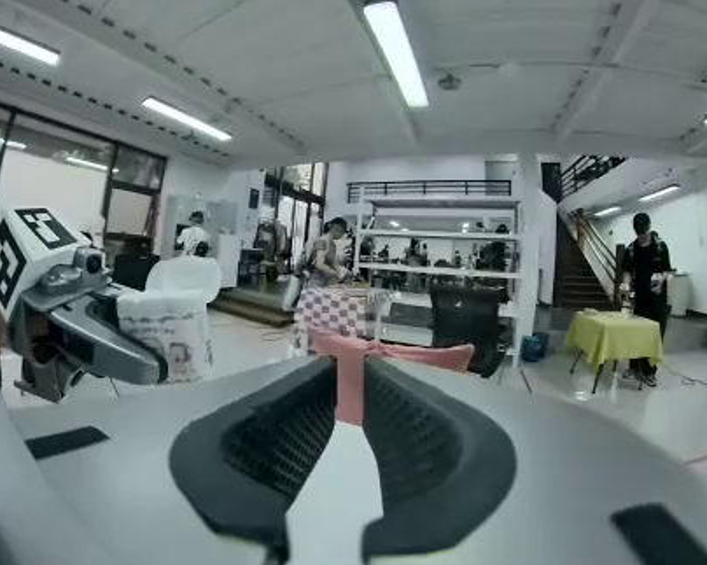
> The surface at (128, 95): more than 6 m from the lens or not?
nope
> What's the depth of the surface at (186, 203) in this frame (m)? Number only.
4.20
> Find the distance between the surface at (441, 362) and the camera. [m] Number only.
0.95
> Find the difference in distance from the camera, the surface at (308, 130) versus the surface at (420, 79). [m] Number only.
2.08
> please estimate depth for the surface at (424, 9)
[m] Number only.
1.34
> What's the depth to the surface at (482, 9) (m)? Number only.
1.25
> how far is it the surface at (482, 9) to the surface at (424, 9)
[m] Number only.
0.46
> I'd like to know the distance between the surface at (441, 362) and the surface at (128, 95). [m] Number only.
4.82
